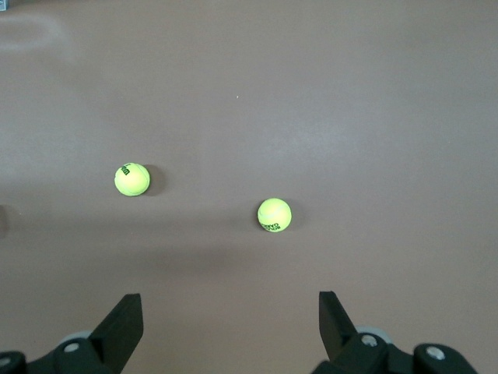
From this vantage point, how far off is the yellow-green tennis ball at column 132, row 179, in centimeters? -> 59.0 cm
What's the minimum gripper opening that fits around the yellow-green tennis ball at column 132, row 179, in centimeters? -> 6.6 cm
